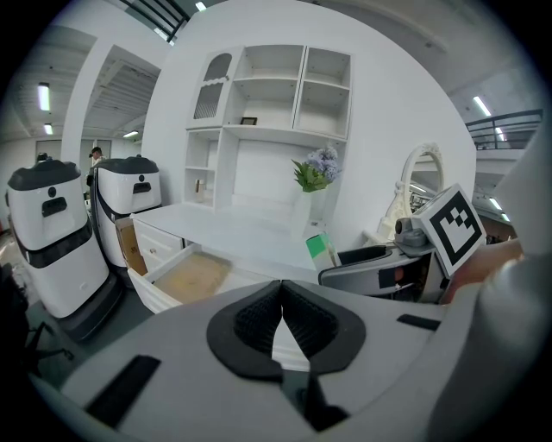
The distance from the camera to the spot at column 198, row 209 comes out to 74.4 cm.
The real-world distance between the spot at column 198, row 209 and the spot at column 377, row 181 is approximately 125.4 cm.
Between the spot at column 181, row 234 and the spot at column 215, row 110, the lens is nearest to the spot at column 181, row 234.
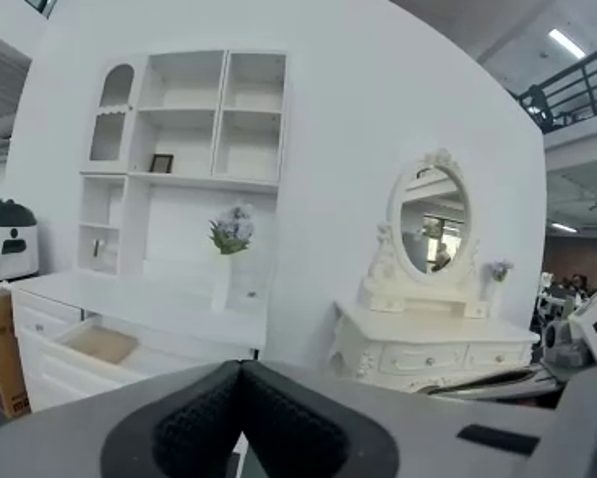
The distance from the camera to the spot at column 244, row 183 comes out to 102.6 cm.
The real-world distance between the spot at column 287, row 263 and the spot at column 59, row 52 is approximately 233.0 cm.
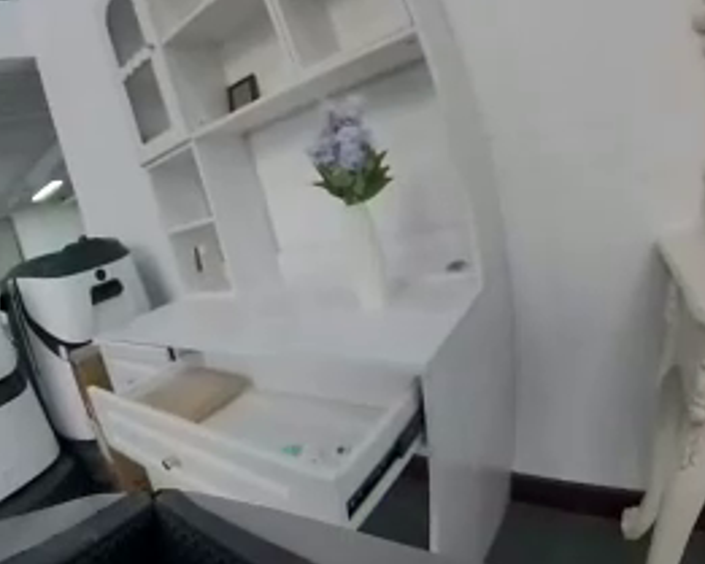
The distance from the camera to the spot at column 301, row 246 comes out to 139.4 cm.
The real-world distance between the spot at column 422, row 117 and the spot at column 322, row 389 is approximately 74.1 cm.
